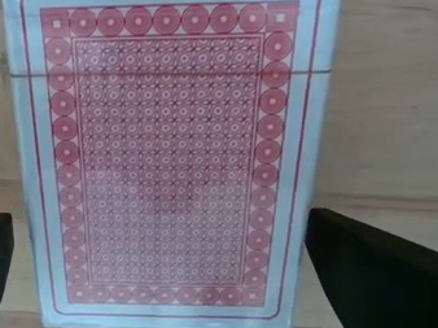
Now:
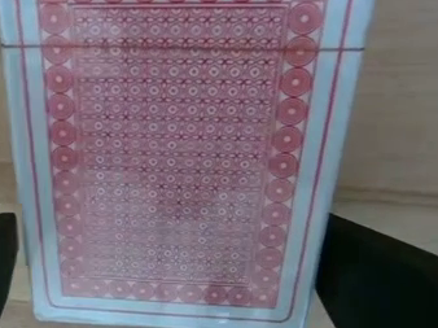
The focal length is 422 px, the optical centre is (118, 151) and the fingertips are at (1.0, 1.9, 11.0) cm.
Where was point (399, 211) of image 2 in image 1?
[373, 214]
